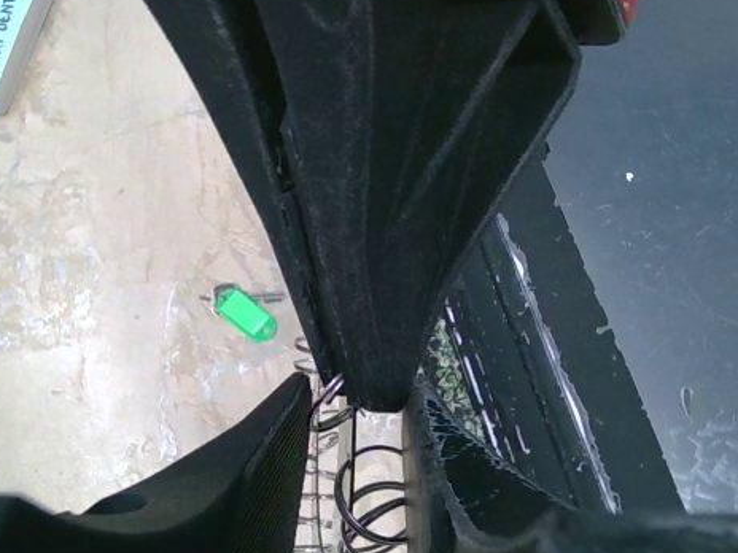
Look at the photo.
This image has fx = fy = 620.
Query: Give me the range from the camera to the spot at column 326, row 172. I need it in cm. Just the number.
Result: 9.3
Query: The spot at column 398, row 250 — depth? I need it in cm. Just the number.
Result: 11.0
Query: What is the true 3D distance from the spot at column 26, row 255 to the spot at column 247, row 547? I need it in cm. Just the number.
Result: 46.9
